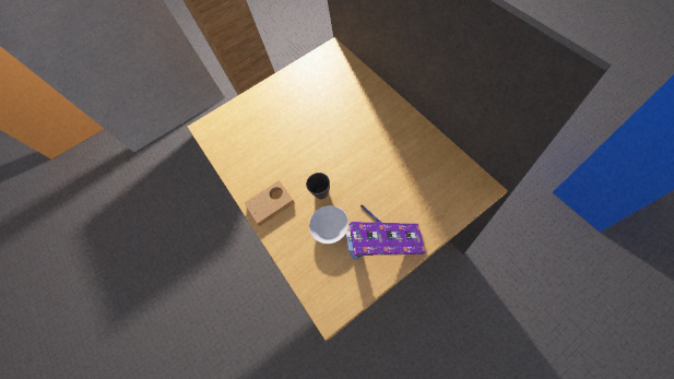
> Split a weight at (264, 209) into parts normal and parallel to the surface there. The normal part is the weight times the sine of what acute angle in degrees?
89
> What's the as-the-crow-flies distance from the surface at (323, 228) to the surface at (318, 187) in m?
0.156
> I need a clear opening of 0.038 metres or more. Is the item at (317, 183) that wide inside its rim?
Yes
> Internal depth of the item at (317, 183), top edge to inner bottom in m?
0.075
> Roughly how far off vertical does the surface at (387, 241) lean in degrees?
60
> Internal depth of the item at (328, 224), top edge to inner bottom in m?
0.041
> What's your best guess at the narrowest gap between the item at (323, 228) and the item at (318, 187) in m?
0.036
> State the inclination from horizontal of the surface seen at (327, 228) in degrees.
2
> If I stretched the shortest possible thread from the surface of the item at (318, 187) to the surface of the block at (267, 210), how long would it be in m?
0.067
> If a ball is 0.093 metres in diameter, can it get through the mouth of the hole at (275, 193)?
No
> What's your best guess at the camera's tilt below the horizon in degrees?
64
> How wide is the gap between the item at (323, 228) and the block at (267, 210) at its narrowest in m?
0.099
